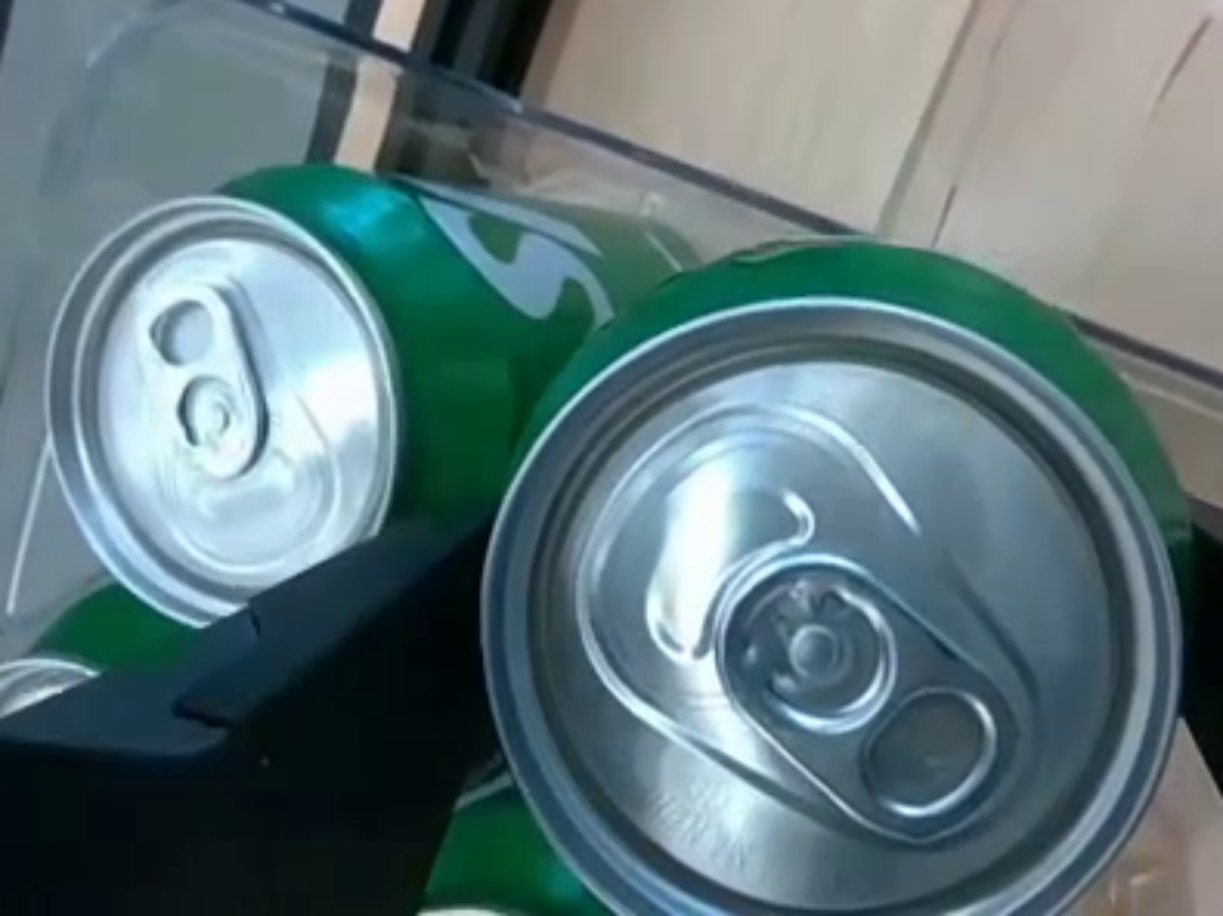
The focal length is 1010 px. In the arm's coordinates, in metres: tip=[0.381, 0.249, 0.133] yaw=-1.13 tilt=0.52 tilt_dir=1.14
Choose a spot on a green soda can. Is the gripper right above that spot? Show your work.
Green soda can: at (825, 620)
Going straight down, the gripper lands at: (833, 542)
Offset right in the picture ~ 0.006 m
Offset up in the picture ~ -0.003 m
Picture right, in the arm's axes = (cos(yaw), sin(yaw)) = (cos(-1.13), sin(-1.13)) = (0.427, -0.904)
Picture up, in the arm's axes = (-sin(yaw), cos(yaw)) = (0.904, 0.427)
Move = offset right * picture right + offset up * picture up = 0.006 * (0.427, -0.904) + (-0.003) * (0.904, 0.427) = (0.000, -0.007) m
Goal = tip + move = (0.381, 0.249) + (0.000, -0.007) = (0.381, 0.242) m
Distance to move = sqrt(0.000**2 + (-0.007)**2) = 0.007 m
Lined up (within 0.02 m)? 0.007 < 0.02, so yes
